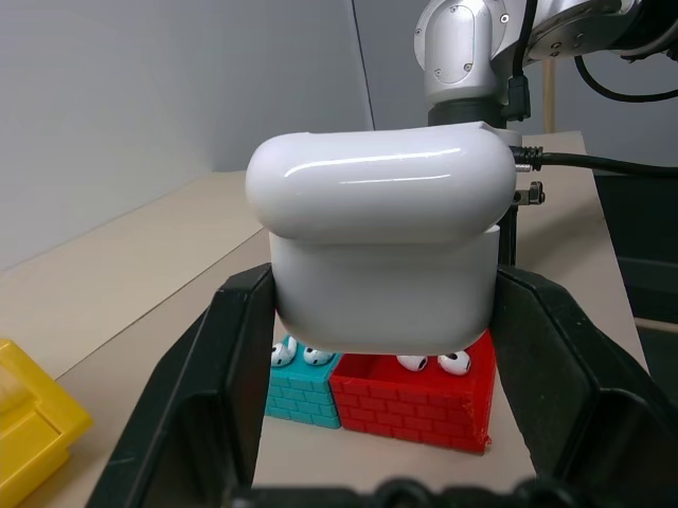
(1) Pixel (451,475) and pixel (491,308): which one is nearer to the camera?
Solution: pixel (491,308)
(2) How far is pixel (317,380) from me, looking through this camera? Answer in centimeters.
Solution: 21.0
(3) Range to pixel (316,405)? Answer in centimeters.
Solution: 21.7
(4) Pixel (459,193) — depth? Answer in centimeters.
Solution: 7.1
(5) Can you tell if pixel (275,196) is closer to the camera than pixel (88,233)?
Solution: yes
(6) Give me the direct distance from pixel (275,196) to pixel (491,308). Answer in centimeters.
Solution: 5.3
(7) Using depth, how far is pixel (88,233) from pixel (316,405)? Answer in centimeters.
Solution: 65.0
